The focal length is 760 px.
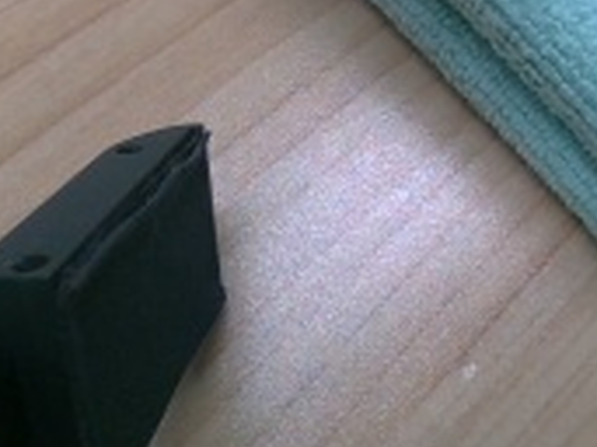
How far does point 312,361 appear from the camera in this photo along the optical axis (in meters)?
0.10

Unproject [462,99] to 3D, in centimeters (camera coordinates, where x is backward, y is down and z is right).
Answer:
(-11.6, -1.9, 2.6)

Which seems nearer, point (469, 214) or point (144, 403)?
point (144, 403)

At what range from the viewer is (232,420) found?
0.10m

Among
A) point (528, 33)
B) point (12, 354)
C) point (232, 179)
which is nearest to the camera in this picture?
point (12, 354)

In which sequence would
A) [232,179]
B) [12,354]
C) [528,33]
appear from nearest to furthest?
[12,354] < [528,33] < [232,179]

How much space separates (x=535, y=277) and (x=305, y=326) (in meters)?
0.03

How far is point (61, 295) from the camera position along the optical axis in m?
0.07

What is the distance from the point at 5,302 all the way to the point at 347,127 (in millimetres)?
60

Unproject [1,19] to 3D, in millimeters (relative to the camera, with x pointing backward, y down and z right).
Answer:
(-126, -32, -44)

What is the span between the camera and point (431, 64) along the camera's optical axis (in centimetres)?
11.8

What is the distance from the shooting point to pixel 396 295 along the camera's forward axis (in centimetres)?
10.5

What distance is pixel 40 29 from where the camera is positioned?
0.12 m

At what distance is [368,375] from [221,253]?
0.087ft

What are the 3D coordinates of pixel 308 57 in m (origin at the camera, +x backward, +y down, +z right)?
(-0.120, -0.026, 0.002)

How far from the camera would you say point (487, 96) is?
0.348ft

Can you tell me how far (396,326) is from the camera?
10.4 centimetres

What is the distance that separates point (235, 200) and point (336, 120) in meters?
0.02

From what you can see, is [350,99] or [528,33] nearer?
[528,33]

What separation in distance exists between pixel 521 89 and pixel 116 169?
0.175ft

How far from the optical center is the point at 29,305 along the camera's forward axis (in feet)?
0.22

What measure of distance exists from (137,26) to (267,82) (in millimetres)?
23

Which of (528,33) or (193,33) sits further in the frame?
(193,33)
